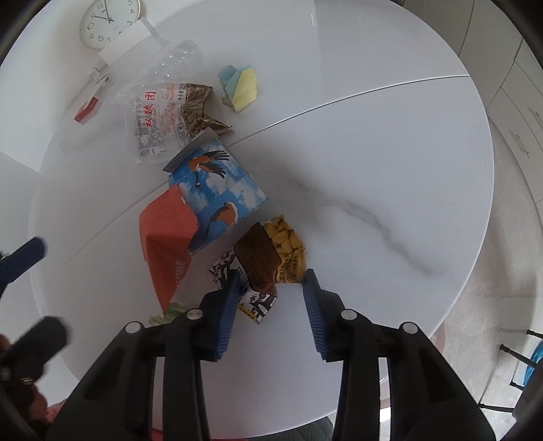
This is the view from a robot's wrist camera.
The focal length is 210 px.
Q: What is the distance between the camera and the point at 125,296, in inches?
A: 6.2
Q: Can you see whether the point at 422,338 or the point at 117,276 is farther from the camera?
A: point at 117,276
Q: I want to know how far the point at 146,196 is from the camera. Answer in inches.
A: 6.8
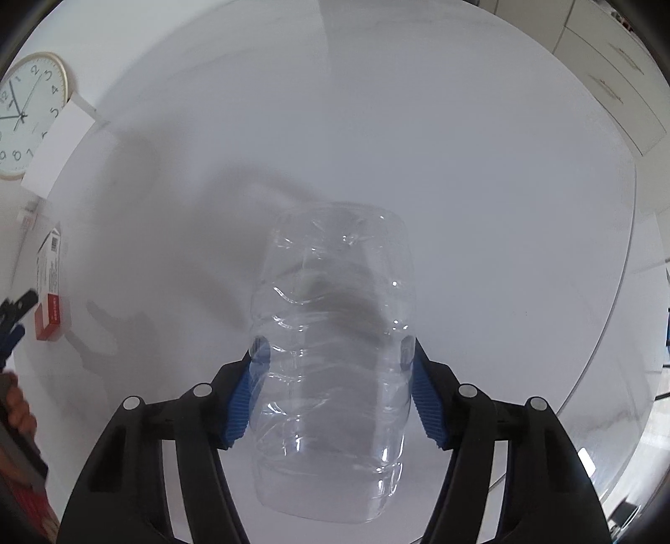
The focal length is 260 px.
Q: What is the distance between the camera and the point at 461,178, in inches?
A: 5.5
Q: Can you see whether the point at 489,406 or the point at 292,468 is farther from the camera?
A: point at 292,468
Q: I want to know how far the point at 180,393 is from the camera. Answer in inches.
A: 5.3
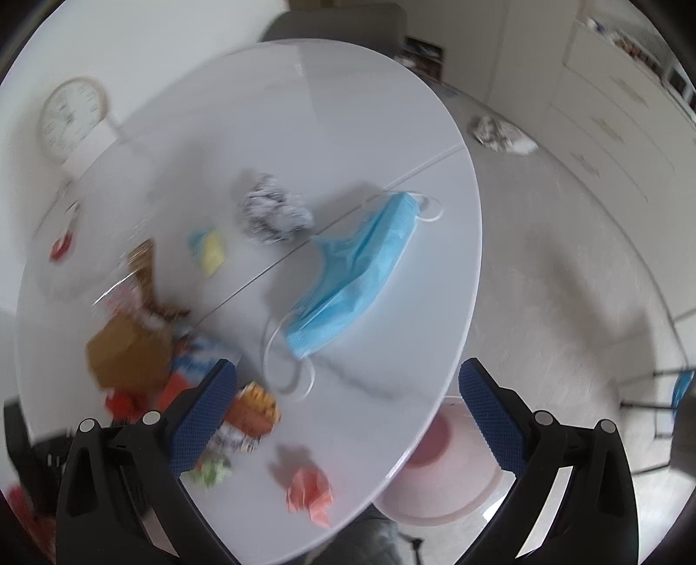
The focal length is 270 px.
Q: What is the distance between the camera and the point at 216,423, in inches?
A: 3.3
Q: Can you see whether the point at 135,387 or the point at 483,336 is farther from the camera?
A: point at 483,336
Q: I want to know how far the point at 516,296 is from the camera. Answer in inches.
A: 36.4
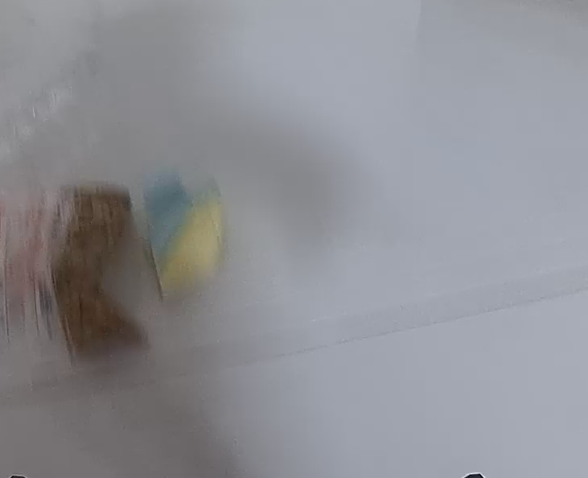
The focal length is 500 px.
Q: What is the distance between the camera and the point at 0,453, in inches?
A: 6.8
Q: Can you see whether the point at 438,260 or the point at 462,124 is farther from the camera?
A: point at 462,124
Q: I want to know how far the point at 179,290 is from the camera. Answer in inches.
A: 8.4
